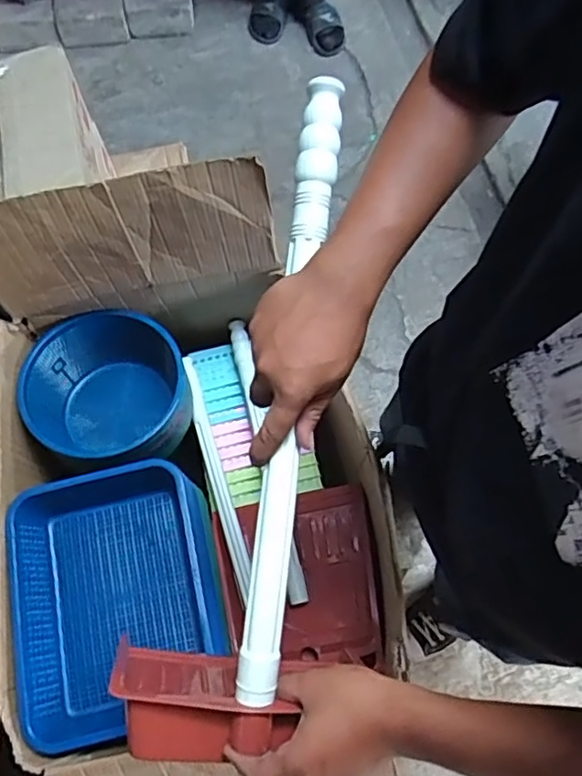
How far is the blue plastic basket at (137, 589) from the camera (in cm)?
91.6
